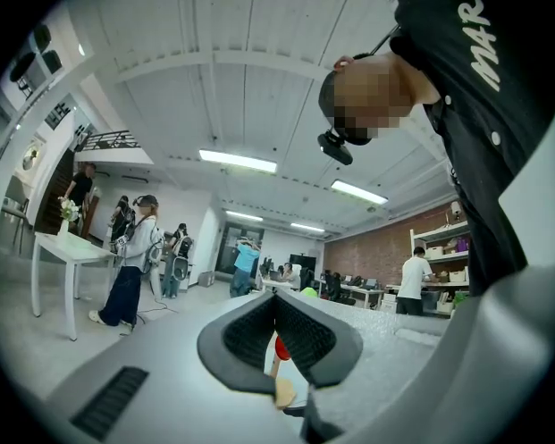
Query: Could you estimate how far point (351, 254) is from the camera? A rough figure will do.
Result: 4.6m
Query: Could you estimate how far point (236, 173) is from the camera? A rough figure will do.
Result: 3.0m
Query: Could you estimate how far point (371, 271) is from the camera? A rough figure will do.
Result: 3.6m
